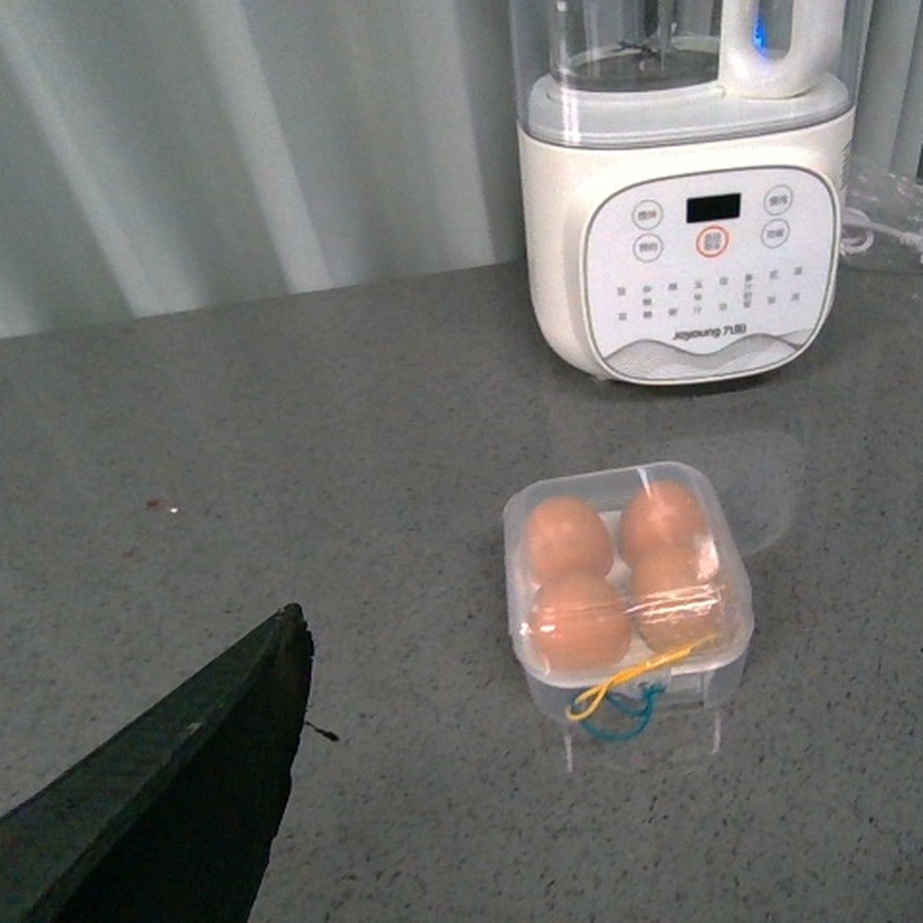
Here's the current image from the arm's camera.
jaw tip to the smooth orange-brown egg located at (x=577, y=623) distance: 198 mm
